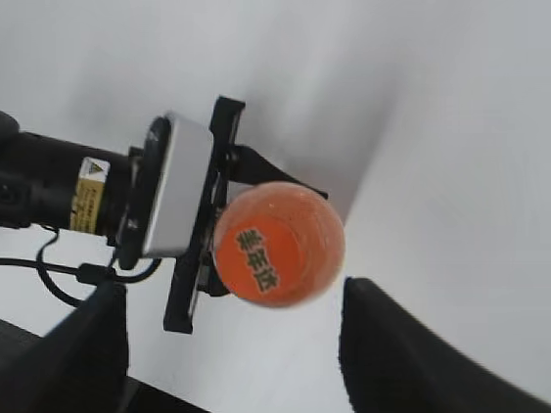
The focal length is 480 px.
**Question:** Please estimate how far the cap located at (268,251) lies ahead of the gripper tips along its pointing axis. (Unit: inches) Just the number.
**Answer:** 1.6

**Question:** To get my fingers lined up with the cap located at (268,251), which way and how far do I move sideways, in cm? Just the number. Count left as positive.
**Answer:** -1.2

